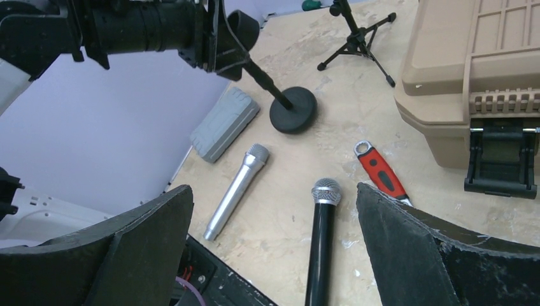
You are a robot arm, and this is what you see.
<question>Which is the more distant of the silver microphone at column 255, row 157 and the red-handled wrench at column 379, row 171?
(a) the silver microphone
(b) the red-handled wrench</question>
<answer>a</answer>
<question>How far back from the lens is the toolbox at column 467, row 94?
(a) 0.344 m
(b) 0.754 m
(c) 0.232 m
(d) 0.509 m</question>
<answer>c</answer>
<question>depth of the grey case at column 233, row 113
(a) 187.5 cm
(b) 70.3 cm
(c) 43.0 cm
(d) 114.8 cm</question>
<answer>b</answer>
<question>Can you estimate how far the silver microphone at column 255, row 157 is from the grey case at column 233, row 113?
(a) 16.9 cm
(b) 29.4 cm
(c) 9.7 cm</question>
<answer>a</answer>
